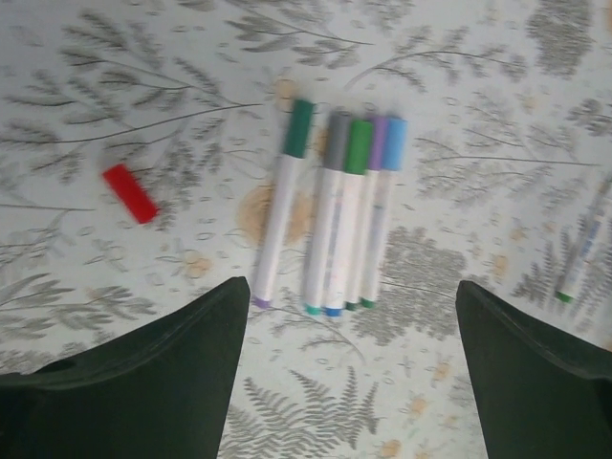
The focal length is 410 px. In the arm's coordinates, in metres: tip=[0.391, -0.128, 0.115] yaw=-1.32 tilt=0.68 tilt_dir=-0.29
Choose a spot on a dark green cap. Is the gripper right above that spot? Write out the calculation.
Dark green cap: pixel (303, 107)
Where the gripper would land: (290, 219)
Offset right in the picture ≈ 0.011 m
Offset up in the picture ≈ 0.061 m
Picture right, in the arm's axes = (cos(yaw), sin(yaw)) = (cos(-1.32), sin(-1.32)) = (0.248, -0.969)
Picture up, in the arm's axes = (-sin(yaw), cos(yaw)) = (0.969, 0.248)
Move = offset right · picture right + offset up · picture up = 0.011 · (0.248, -0.969) + 0.061 · (0.969, 0.248) = (0.062, 0.004) m
Goal = tip + move = (0.391, -0.128) + (0.062, 0.004) = (0.453, -0.124) m
Distance to move = √(0.062² + 0.004²) = 0.062 m
Lined up (within 0.02 m)? 0.062 ≥ 0.02, so no
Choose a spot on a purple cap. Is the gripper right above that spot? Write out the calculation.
Purple cap: pixel (380, 120)
Where the gripper would land: (290, 219)
Offset right in the picture ≈ 0.055 m
Offset up in the picture ≈ 0.055 m
Picture right, in the arm's axes = (cos(yaw), sin(yaw)) = (cos(-1.32), sin(-1.32)) = (0.248, -0.969)
Picture up, in the arm's axes = (-sin(yaw), cos(yaw)) = (0.969, 0.248)
Move = offset right · picture right + offset up · picture up = 0.055 · (0.248, -0.969) + 0.055 · (0.969, 0.248) = (0.067, -0.040) m
Goal = tip + move = (0.391, -0.128) + (0.067, -0.040) = (0.458, -0.168) m
Distance to move = √(0.067² + (-0.040)²) = 0.078 m
Lined up (within 0.02 m)? 0.078 ≥ 0.02, so no
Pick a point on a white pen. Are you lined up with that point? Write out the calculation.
White pen: pixel (292, 155)
Where the gripper would land: (290, 219)
Offset right in the picture ≈ 0.002 m
Offset up in the picture ≈ 0.037 m
Picture right, in the arm's axes = (cos(yaw), sin(yaw)) = (cos(-1.32), sin(-1.32)) = (0.248, -0.969)
Picture up, in the arm's axes = (-sin(yaw), cos(yaw)) = (0.969, 0.248)
Move = offset right · picture right + offset up · picture up = 0.002 · (0.248, -0.969) + 0.037 · (0.969, 0.248) = (0.036, 0.007) m
Goal = tip + move = (0.391, -0.128) + (0.036, 0.007) = (0.427, -0.121) m
Distance to move = √(0.036² + 0.007²) = 0.037 m
Lined up (within 0.02 m)? 0.037 ≥ 0.02, so no
